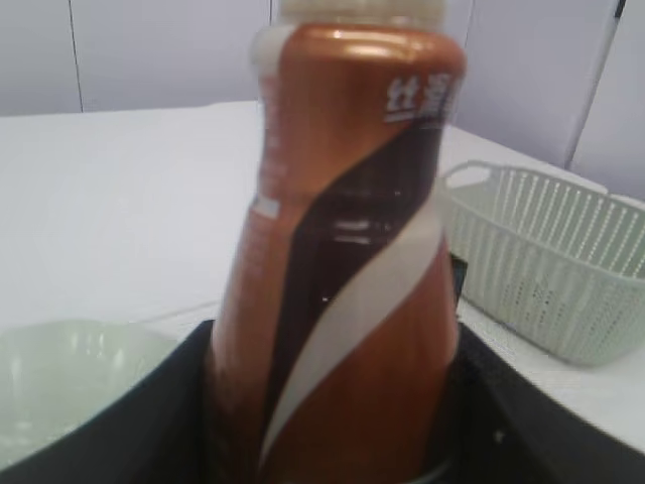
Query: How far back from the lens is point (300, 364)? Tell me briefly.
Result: That's 73 mm.
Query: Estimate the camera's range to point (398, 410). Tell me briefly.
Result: Estimated at 75 mm.
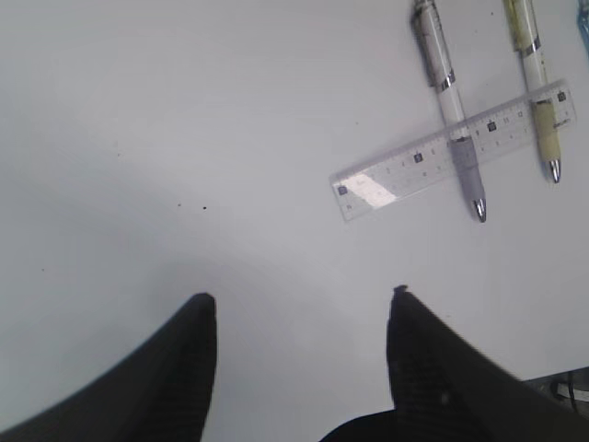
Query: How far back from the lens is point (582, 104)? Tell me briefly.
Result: That's 289 mm.
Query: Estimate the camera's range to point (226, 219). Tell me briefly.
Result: Estimated at 228 mm.
